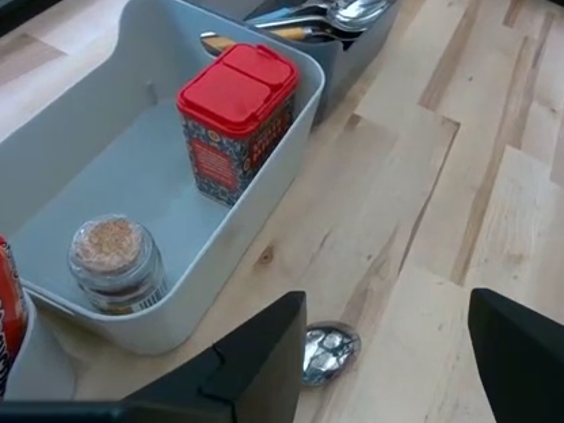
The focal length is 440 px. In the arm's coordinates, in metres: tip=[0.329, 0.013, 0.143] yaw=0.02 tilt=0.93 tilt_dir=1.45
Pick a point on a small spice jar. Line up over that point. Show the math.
Small spice jar: at (115, 259)
Going straight down, the gripper lands at: (315, 416)
Offset right in the image ≈ -0.102 m
Offset up in the image ≈ 0.054 m
Image right, in the arm's axes = (cos(yaw), sin(yaw)) = (cos(0.02), sin(0.02)) = (1.000, 0.020)
Image up, in the arm's axes = (-sin(yaw), cos(yaw)) = (-0.020, 1.000)
Move = offset right × image right + offset up × image up = -0.102 × (1.000, 0.020) + 0.054 × (-0.020, 1.000) = (-0.103, 0.052) m
Target = tip + move = (0.329, 0.013) + (-0.103, 0.052) = (0.226, 0.065) m
Length of the move = √((-0.103)² + 0.052²) = 0.115 m
Lined up before the move (within 0.02 m)? 0.115 ≥ 0.02, so no
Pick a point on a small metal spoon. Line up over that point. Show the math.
Small metal spoon: at (324, 351)
Going straight down, the gripper lands at: (315, 416)
Offset right in the image ≈ 0.003 m
Offset up in the image ≈ 0.035 m
Image right, in the arm's axes = (cos(yaw), sin(yaw)) = (cos(0.02), sin(0.02)) = (1.000, 0.020)
Image up, in the arm's axes = (-sin(yaw), cos(yaw)) = (-0.020, 1.000)
Move = offset right × image right + offset up × image up = 0.003 × (1.000, 0.020) + 0.035 × (-0.020, 1.000) = (0.002, 0.035) m
Target = tip + move = (0.329, 0.013) + (0.002, 0.035) = (0.331, 0.048) m
Length of the move = √(0.002² + 0.035²) = 0.035 m
Lined up before the move (within 0.02 m)? 0.035 ≥ 0.02, so no
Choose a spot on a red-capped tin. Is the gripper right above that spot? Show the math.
Red-capped tin: at (235, 118)
Going straight down, the gripper lands at: (315, 416)
Offset right in the image ≈ -0.058 m
Offset up in the image ≈ 0.131 m
Image right, in the arm's axes = (cos(yaw), sin(yaw)) = (cos(0.02), sin(0.02)) = (1.000, 0.020)
Image up, in the arm's axes = (-sin(yaw), cos(yaw)) = (-0.020, 1.000)
Move = offset right × image right + offset up × image up = -0.058 × (1.000, 0.020) + 0.131 × (-0.020, 1.000) = (-0.061, 0.130) m
Target = tip + move = (0.329, 0.013) + (-0.061, 0.130) = (0.268, 0.143) m
Length of the move = √((-0.061)² + 0.130²) = 0.144 m
Lined up (within 0.02 m)? 0.144 ≥ 0.02, so no
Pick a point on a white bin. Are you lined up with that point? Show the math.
White bin: at (115, 144)
Going straight down, the gripper lands at: (315, 416)
Offset right in the image ≈ -0.149 m
Offset up in the image ≈ 0.173 m
Image right, in the arm's axes = (cos(yaw), sin(yaw)) = (cos(0.02), sin(0.02)) = (1.000, 0.020)
Image up, in the arm's axes = (-sin(yaw), cos(yaw)) = (-0.020, 1.000)
Move = offset right × image right + offset up × image up = -0.149 × (1.000, 0.020) + 0.173 × (-0.020, 1.000) = (-0.152, 0.170) m
Target = tip + move = (0.329, 0.013) + (-0.152, 0.170) = (0.177, 0.183) m
Length of the move = √((-0.152)² + 0.170²) = 0.228 m
Lined up (within 0.02 m)? 0.228 ≥ 0.02, so no
